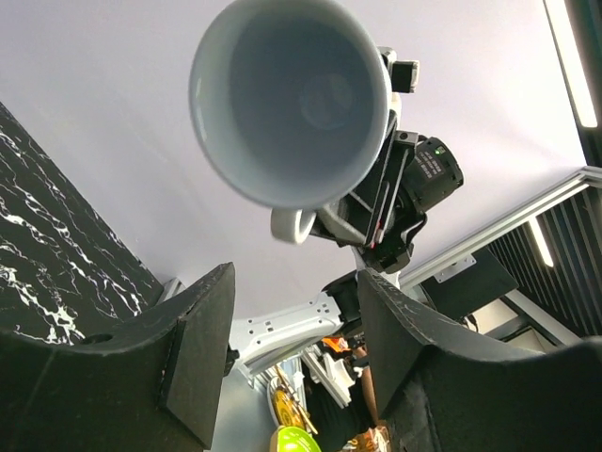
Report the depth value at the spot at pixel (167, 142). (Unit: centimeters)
Approximately 72.7 centimeters.
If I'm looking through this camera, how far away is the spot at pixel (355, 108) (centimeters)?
Approximately 16.8 centimeters.
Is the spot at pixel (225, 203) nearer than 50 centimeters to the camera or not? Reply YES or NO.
NO.
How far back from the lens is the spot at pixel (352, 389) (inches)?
Approximately 60.0 inches.
